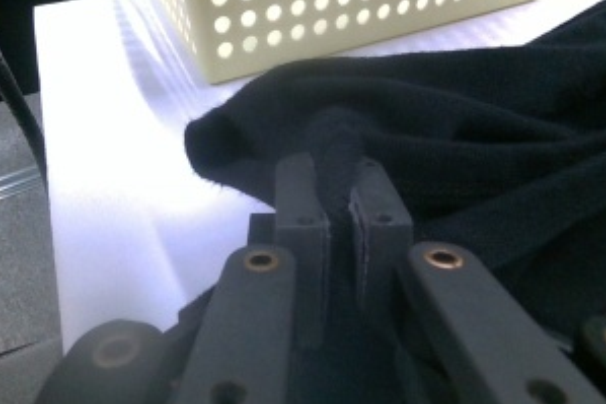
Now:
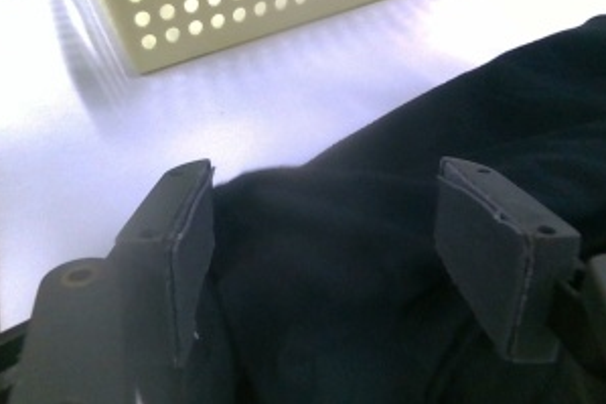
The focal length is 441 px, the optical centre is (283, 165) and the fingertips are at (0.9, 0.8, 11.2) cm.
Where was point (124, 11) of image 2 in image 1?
[206, 14]
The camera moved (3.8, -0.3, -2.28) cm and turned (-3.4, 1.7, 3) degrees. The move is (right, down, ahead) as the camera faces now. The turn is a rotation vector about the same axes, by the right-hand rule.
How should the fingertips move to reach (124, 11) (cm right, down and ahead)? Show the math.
Same point in image 1: (206, 14)
Lens distortion: small
Without the rotation = (206, 14) rotated by (3.4, -1.7, -3) degrees = (182, -12)
Disparity in x = 182 - 124 = 58 px
Pixels from centre = 182 - 283 = -101 px
Depth = (focal length · move right - pixels from centre · move ahead) / disparity = (441 · 3.8 - (-101) · (-2.28)) / 58 = (1675.8 - 230.28) / 58 = 1445.52 / 58 = 24.9 cm
Right of the camera = (x - centre x) · depth / focal length = (124 - 283) · 24.9 / 441 = -9.0 cm
Down from the camera = (y - centre y) · depth / focal length = (11 - 165) · 24.9 / 441 = -8.7 cm
From the fingertips = (right, down, depth) - fingertips = (-9.0, -8.7, 24.9) - (0.9, 0.8, 11.2) = (-9.9, -9.5, 13.7) cm
Would closing now pinch that exact spot? no
